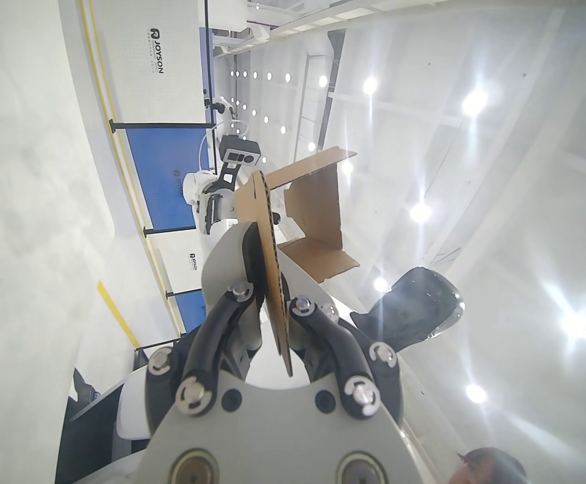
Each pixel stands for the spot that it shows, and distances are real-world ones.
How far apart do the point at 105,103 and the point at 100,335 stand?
92.75 inches

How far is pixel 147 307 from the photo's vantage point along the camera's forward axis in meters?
2.838

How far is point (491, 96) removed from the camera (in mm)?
2632

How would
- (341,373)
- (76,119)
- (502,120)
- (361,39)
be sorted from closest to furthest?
(341,373) < (76,119) < (502,120) < (361,39)

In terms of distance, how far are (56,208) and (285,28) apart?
20.031 feet

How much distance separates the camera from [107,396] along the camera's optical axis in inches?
23.80

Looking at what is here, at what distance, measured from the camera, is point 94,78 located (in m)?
2.044

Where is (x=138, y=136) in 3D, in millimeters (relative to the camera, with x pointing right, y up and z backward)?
(-1670, 1297, -2509)

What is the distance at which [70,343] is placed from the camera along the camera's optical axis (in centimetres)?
36.7

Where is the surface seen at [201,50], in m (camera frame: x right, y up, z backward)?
(-0.847, 2.096, -2.232)

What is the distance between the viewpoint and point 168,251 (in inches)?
138.58

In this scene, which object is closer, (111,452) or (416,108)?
(111,452)

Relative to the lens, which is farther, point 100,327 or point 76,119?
point 100,327

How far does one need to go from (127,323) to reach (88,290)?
83.74 inches

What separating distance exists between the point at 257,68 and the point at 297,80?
1.770 m

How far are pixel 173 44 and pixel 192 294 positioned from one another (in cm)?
344.5

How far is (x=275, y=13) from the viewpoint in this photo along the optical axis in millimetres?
4205

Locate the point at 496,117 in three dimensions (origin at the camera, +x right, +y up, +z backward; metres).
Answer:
(2.883, 1.706, -2.658)

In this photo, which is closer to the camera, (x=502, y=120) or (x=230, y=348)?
(x=230, y=348)

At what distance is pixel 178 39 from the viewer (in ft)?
6.802

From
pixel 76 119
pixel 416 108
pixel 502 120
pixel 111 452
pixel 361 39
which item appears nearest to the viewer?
pixel 76 119

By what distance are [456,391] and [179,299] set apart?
519.7 centimetres

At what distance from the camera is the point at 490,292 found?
3055mm
